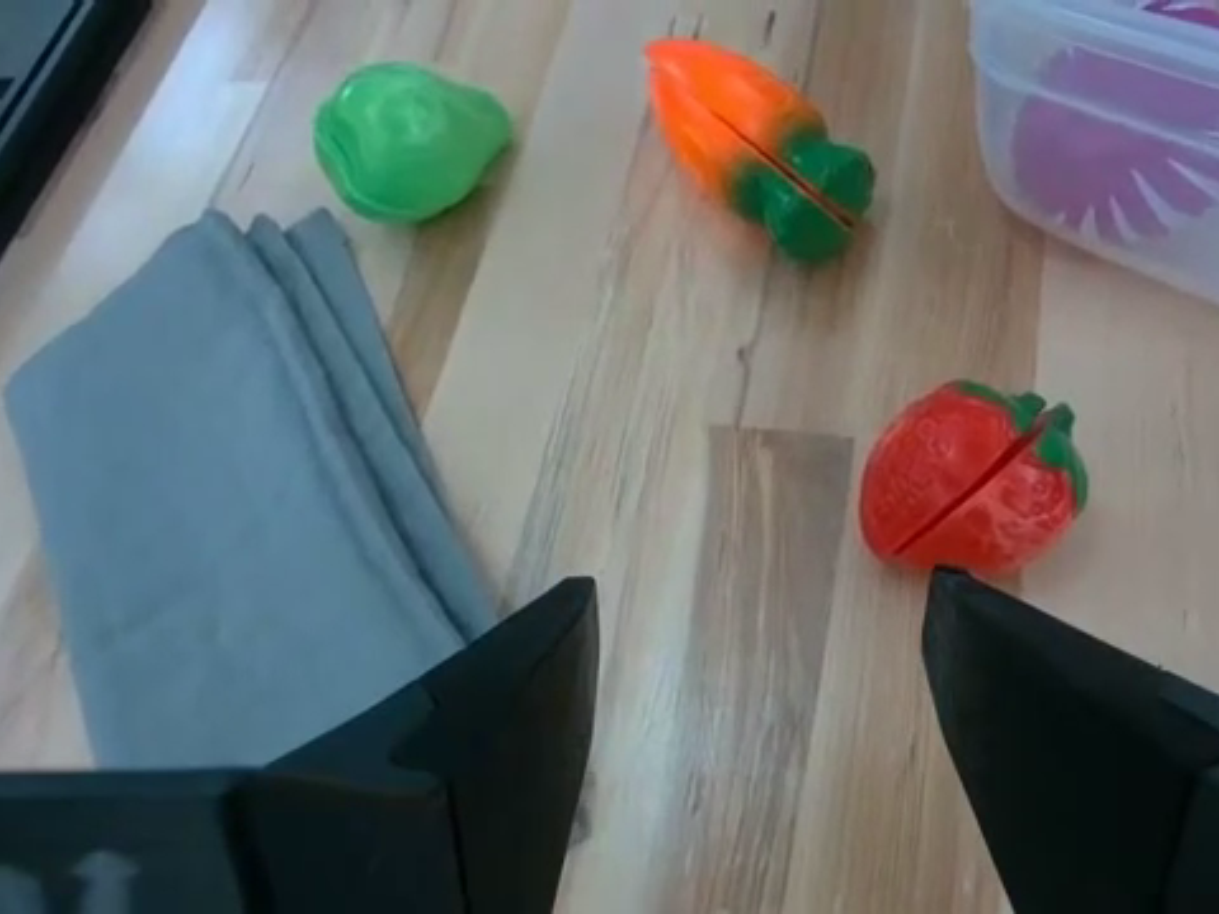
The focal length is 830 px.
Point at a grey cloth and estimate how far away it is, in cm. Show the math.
Location: (239, 509)
Edge pixels: (49, 564), (410, 416)
Apparent size = √((410 − 49)² + (564 − 416)²) = 390 px
Real size ≈ 12.2 cm
Distance = focal length × real size ÷ apparent size = 830 × 12.2 ÷ 390 = 26.0 cm
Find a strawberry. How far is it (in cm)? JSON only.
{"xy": [971, 483], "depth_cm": 16.8}
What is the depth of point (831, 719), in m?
0.193
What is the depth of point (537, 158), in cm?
28.9
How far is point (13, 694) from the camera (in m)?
0.251
